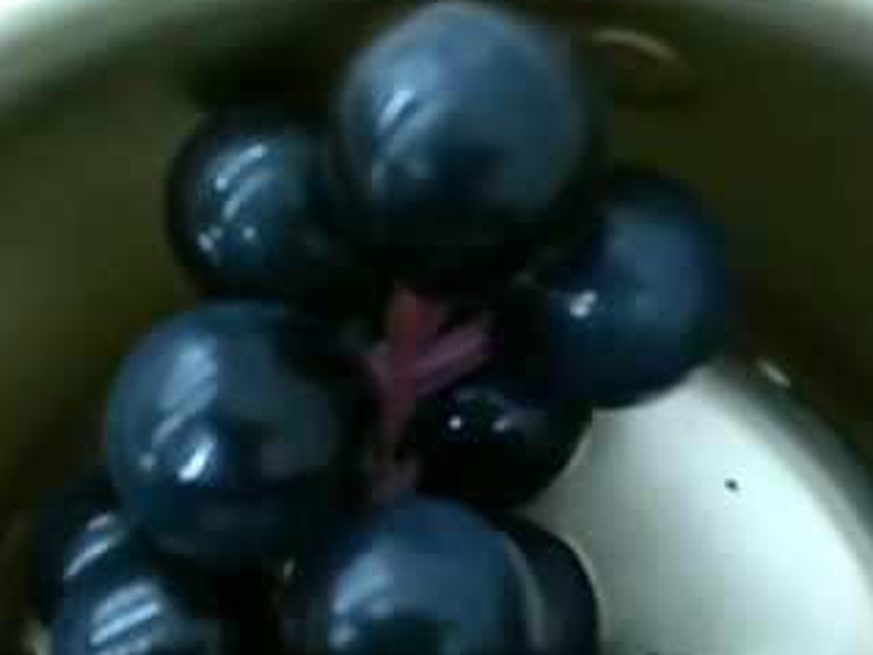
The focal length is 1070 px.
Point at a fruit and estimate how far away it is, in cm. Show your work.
Pixel: (469, 111)
Opposite edges: (356, 232), (571, 52)
Apparent size = sqrt((571 - 356)^2 + (232 - 52)^2) = 280 px
Actual size: about 2.1 cm
Distance from the camera = focal length * actual size / apparent size = 1070 * 2.1 / 280 = 8.0 cm
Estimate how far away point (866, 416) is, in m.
0.13
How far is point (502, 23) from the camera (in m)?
0.08
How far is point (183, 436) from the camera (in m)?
0.08
